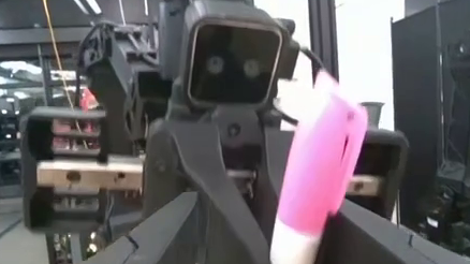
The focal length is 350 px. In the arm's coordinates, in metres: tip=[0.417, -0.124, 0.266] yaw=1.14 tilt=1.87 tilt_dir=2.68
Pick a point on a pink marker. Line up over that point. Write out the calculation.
Pink marker: pixel (334, 123)
Going straight down, the gripper lands at: (260, 215)
Error right in the image: about 0.016 m
Error up in the image: about -0.031 m (as if seen from straight overhead; perspective puts the point's pixel above the landing spot)
Image right, in the arm's axes = (cos(yaw), sin(yaw)) = (cos(1.14), sin(1.14)) = (0.418, 0.909)
Image up, in the arm's axes = (-sin(yaw), cos(yaw)) = (-0.909, 0.418)
Move = error right * image right + error up * image up = 0.016 * (0.418, 0.909) + (-0.031) * (-0.909, 0.418) = (0.035, 0.002) m
Goal = tip + move = (0.417, -0.124) + (0.035, 0.002) = (0.452, -0.122) m
Length of the move = sqrt(0.035^2 + 0.002^2) = 0.035 m
Already lined up (within 0.02 m)? 0.035 >= 0.02, so no
